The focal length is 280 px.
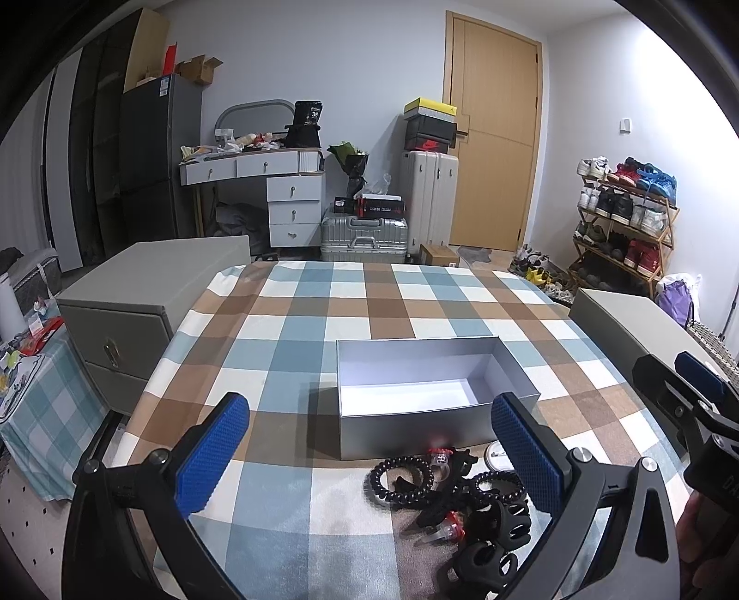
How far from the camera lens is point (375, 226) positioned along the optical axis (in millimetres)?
1444

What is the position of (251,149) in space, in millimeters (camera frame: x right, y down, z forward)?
(-730, -1018, 1419)

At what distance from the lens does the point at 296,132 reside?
54.79 inches

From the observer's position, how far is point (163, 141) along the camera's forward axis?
1180mm

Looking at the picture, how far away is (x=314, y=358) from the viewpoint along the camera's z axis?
34.2 centimetres

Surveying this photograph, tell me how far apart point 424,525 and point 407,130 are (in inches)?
82.30

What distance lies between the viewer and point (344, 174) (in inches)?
72.35

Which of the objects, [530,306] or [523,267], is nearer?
[530,306]

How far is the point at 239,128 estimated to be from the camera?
1554 millimetres

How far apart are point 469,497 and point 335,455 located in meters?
0.120

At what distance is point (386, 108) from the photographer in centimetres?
164.2

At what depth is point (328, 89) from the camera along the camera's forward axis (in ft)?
5.025

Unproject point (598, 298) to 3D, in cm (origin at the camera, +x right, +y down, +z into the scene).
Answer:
(47.6, -3.5, 45.2)

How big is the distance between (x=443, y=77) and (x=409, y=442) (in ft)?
7.658

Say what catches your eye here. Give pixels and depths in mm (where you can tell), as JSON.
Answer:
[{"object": "open silver rectangular cardboard box", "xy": [429, 392], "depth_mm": 299}, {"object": "checked-cloth tabletop", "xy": [351, 304], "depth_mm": 459}, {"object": "black beaded bracelet", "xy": [401, 476]}]

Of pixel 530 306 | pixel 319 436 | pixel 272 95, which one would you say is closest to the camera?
pixel 319 436

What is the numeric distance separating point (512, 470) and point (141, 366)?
59.2 cm

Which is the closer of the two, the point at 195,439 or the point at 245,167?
the point at 195,439
